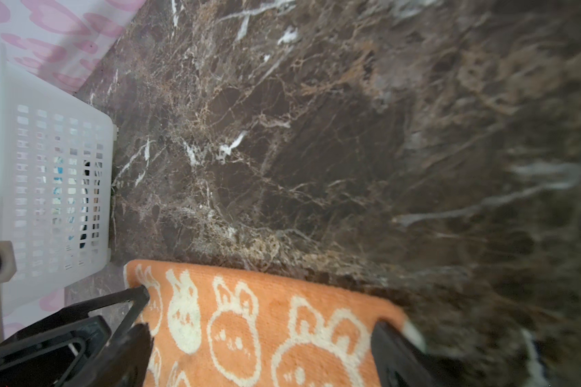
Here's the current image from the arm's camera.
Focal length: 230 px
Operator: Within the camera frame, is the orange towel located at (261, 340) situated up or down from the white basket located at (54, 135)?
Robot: down
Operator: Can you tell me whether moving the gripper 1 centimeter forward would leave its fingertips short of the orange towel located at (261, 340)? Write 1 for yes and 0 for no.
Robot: 1
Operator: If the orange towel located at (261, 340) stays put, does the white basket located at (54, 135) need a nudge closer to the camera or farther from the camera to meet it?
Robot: closer
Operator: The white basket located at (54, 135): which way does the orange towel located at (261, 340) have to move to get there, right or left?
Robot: left
